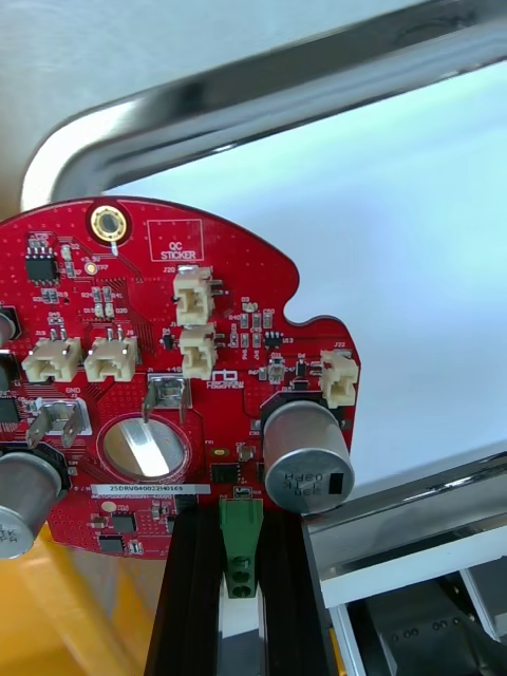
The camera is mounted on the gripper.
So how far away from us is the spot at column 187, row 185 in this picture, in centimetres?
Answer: 17.1 cm.
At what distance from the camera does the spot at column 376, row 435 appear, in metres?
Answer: 0.236 m.
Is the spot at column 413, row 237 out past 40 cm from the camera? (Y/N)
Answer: N.
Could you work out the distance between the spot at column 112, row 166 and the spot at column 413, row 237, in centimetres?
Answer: 13.4 cm.
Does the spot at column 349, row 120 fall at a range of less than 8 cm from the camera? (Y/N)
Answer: N.
